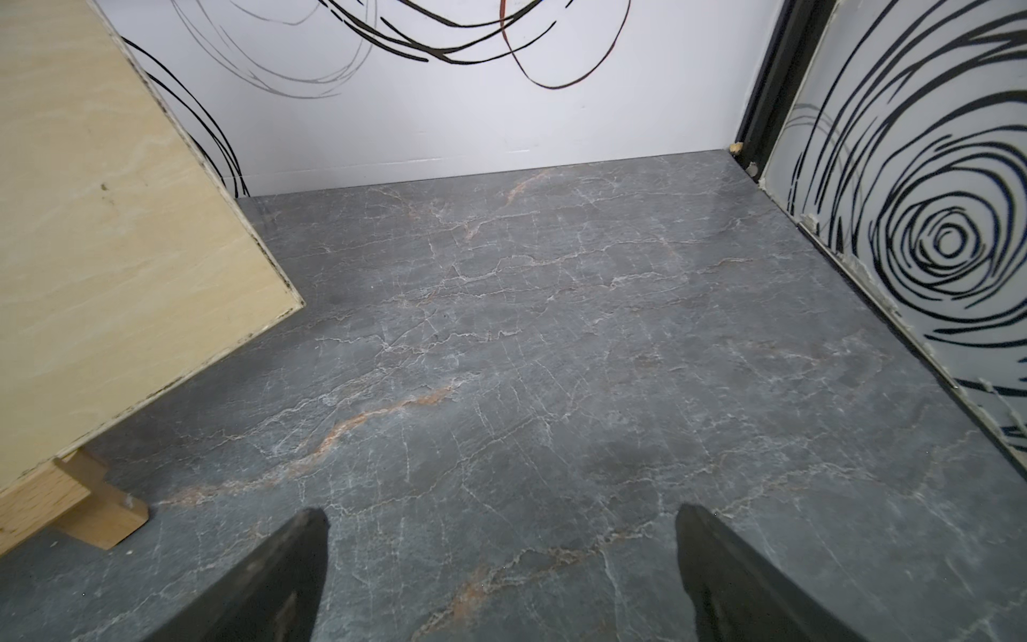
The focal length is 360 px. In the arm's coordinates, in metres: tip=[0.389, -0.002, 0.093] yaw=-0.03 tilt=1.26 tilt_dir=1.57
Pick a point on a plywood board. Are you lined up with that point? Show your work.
Plywood board: pixel (140, 277)
Spot straight below the gripper: (517, 596)
Offset right in the image ≈ -0.174 m
Offset up in the image ≈ 0.100 m
Image right, in the arm's axes = (cos(yaw), sin(yaw)) = (cos(-0.03), sin(-0.03)) = (1.000, -0.030)
Image up, in the arm's axes = (-sin(yaw), cos(yaw)) = (0.030, 1.000)
Move = offset right * image right + offset up * image up = -0.174 * (1.000, -0.030) + 0.100 * (0.030, 1.000) = (-0.171, 0.105) m
Target = tip + move = (0.389, -0.002) + (-0.171, 0.105) = (0.218, 0.103) m
Length of the move = sqrt((-0.171)^2 + 0.105^2) = 0.201 m
Lined up (within 0.02 m)? 0.201 >= 0.02, so no
